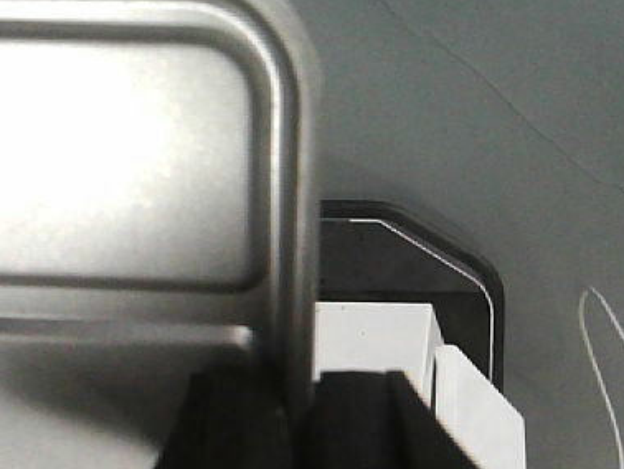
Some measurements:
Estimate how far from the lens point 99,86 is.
11.3 centimeters
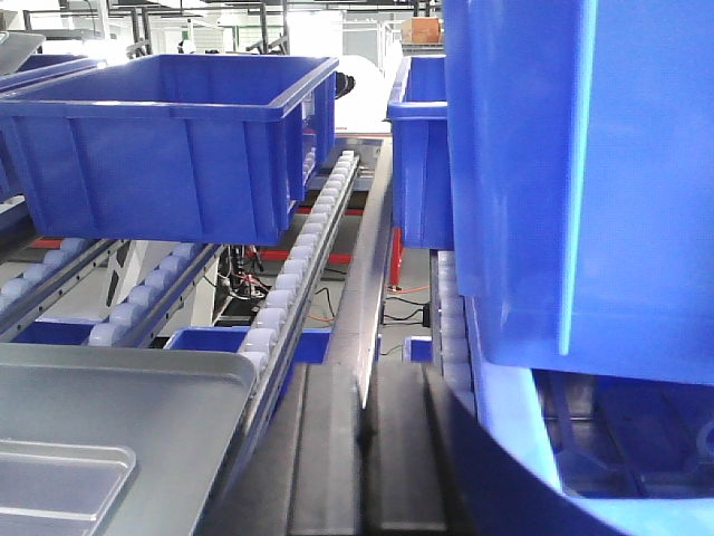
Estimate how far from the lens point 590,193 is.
22.2 centimeters
